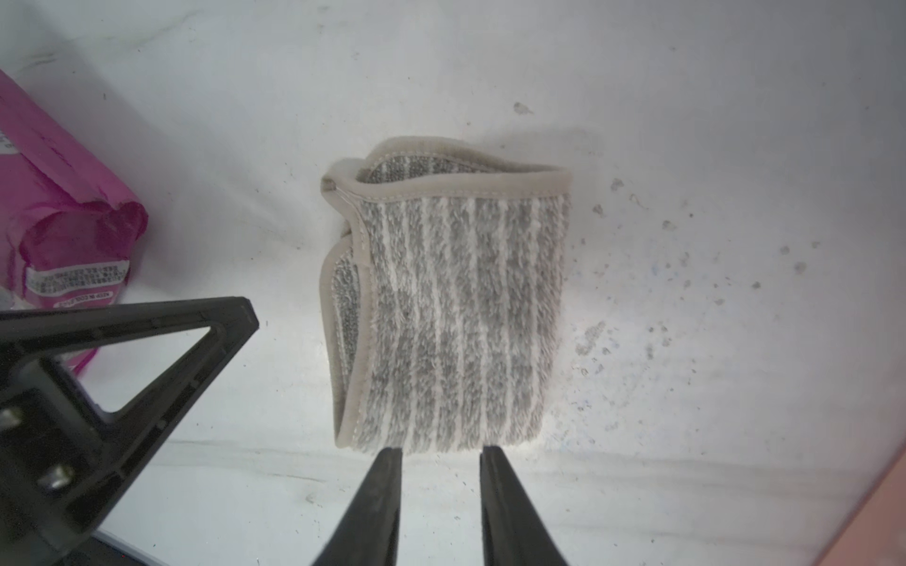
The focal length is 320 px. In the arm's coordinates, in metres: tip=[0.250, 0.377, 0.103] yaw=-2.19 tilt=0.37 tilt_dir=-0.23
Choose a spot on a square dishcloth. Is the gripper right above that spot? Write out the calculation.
Square dishcloth: pixel (455, 314)
Spot straight below the gripper: (466, 368)
Offset right in the picture ≈ -0.006 m
Offset up in the picture ≈ 0.026 m
Picture right, in the arm's axes = (cos(yaw), sin(yaw)) = (cos(-2.19), sin(-2.19)) = (-0.580, -0.814)
Picture up, in the arm's axes = (-sin(yaw), cos(yaw)) = (0.814, -0.580)
Move = offset right · picture right + offset up · picture up = -0.006 · (-0.580, -0.814) + 0.026 · (0.814, -0.580) = (0.025, -0.010) m
Goal = tip + move = (0.250, 0.377) + (0.025, -0.010) = (0.275, 0.367) m
Distance to move = √(0.025² + (-0.010)²) = 0.027 m
Lined up (within 0.02 m)? 0.027 ≥ 0.02, so no
